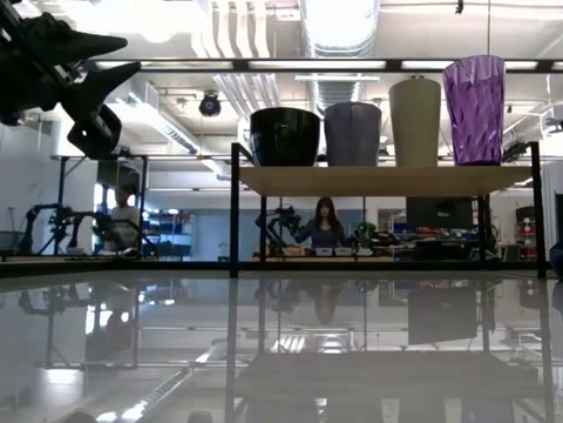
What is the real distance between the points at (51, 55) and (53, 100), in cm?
6.1
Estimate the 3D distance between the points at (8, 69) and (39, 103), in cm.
3.8
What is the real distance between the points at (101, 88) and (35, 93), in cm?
6.0
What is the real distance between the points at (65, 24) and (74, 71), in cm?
4.9
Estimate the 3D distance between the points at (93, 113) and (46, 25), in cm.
8.8
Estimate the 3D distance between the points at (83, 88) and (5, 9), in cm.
8.4
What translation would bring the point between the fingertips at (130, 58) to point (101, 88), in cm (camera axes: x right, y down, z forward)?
-3.1, 3.0, 0.3
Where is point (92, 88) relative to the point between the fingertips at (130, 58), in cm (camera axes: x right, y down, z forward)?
-4.2, 2.9, 0.5
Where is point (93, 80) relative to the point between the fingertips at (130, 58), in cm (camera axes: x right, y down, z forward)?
-5.0, 1.6, 1.9
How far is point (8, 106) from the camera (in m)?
0.390
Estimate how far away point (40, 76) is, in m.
0.378
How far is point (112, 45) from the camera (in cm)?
37.3
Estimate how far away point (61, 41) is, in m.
0.377
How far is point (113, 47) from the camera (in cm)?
37.0
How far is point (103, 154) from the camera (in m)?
0.438
